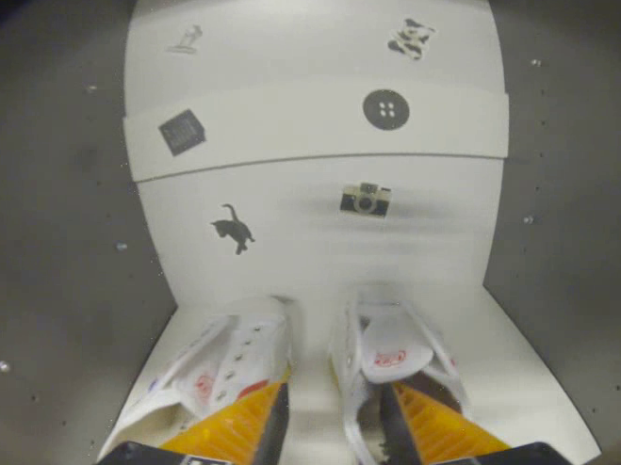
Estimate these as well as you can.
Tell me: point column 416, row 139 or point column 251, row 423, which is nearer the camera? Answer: It's point column 251, row 423.
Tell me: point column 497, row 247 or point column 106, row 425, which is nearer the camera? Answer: It's point column 106, row 425.
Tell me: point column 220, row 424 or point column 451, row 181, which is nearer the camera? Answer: It's point column 220, row 424.
